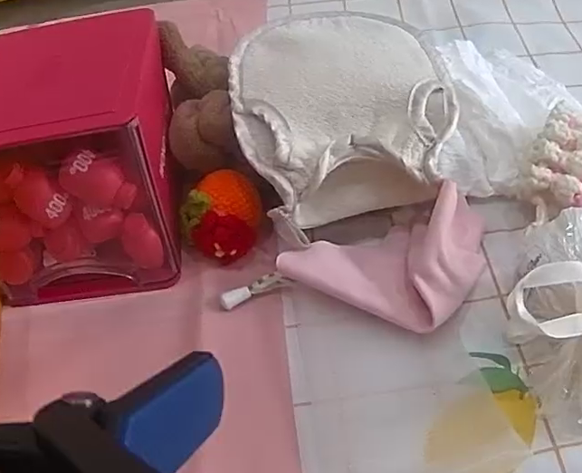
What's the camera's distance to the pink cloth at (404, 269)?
14.3in

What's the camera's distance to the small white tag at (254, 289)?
14.6in

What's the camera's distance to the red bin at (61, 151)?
12.9in

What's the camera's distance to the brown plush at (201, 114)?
15.0in

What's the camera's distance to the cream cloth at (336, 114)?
14.5in

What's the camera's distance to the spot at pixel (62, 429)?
3.5in

